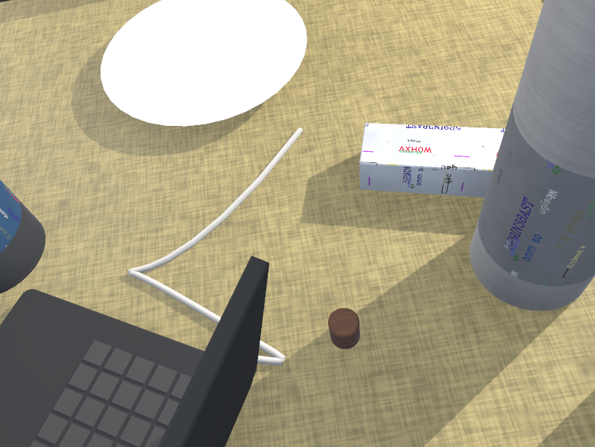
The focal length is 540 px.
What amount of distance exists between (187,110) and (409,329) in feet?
0.995

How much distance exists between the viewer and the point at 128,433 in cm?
36.3

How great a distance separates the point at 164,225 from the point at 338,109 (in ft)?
0.657

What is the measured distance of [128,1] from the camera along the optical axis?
26.13 inches

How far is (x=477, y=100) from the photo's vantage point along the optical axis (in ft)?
1.667

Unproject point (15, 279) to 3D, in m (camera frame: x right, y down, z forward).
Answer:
(-0.236, 0.047, 0.450)

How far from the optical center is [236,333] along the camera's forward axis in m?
0.203

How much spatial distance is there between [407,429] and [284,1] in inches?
17.97

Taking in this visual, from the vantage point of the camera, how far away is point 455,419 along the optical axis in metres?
0.356

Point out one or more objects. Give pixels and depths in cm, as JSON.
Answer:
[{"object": "plate", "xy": [202, 59], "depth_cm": 58.1}, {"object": "cylinder", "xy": [343, 328], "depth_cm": 37.2}]

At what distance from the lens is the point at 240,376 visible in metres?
0.283

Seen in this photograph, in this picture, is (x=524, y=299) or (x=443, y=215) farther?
(x=443, y=215)

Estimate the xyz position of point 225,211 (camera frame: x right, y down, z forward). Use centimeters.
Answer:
(-6.2, -1.0, 46.4)

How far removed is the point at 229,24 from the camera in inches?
23.96

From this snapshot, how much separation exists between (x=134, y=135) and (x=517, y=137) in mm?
376

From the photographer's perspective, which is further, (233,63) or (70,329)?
(233,63)

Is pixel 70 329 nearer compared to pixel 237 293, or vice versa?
pixel 237 293

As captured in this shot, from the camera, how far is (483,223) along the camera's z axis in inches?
14.53
